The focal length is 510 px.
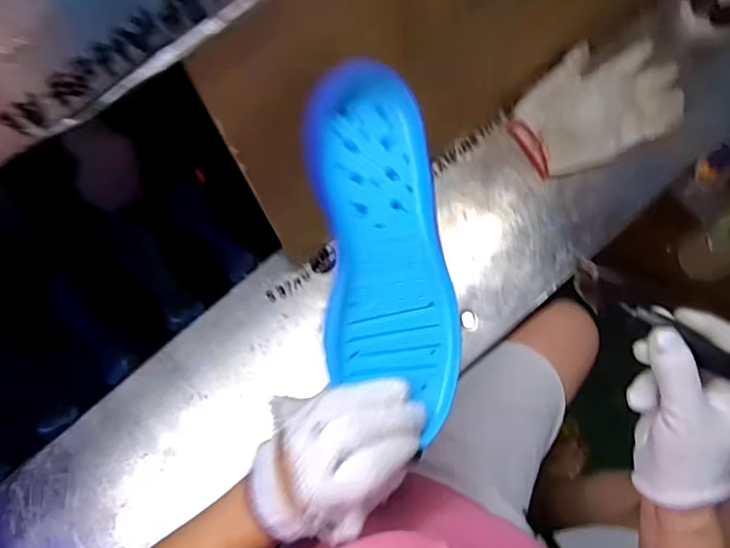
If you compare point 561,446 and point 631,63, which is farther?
point 561,446

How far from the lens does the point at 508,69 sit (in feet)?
1.870

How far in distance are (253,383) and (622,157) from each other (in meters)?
0.485

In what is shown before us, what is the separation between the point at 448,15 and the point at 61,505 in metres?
0.589

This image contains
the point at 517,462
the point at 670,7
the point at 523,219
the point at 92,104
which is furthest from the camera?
the point at 670,7

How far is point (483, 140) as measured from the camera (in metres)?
0.610

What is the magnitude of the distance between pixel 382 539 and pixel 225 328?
0.320 metres

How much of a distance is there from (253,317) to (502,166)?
32.9cm

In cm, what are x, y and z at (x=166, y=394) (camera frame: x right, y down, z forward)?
(-21.5, 13.3, 53.9)

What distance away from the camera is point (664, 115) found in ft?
1.994

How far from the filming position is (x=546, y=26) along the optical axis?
1.800ft

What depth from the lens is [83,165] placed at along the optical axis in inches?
22.04

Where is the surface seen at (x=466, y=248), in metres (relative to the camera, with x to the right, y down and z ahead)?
(0.113, -0.025, 0.578)

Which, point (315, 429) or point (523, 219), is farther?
point (523, 219)

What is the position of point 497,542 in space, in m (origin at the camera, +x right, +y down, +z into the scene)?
(0.098, 0.200, 0.354)

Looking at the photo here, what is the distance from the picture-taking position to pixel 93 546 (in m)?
0.503

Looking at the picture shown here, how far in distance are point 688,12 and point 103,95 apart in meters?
0.658

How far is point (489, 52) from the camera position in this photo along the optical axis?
20.48 inches

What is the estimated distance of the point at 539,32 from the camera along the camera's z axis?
0.549 metres

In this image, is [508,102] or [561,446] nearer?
[508,102]

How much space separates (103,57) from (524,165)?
17.85 inches

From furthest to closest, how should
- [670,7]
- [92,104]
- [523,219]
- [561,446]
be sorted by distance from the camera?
[561,446] > [670,7] > [523,219] > [92,104]

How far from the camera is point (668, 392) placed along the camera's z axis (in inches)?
12.38
